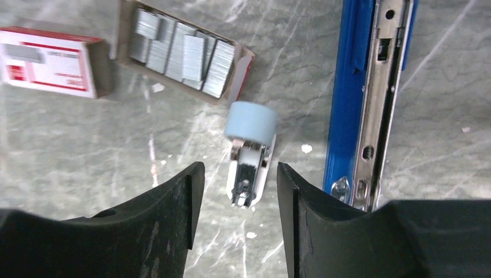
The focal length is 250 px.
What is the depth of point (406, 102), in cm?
15.4
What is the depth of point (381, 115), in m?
0.131
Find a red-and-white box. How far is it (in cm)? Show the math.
Location: (55, 62)
Opposite edges: (51, 91), (59, 33)
Apparent size = sqrt((59 - 51)^2 + (91 - 33)^2) = 59 px
True size ≈ 3.9 cm
Depth = focal length * true size / apparent size = 250 * 3.9 / 59 = 16.5 cm
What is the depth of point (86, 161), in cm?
21.4
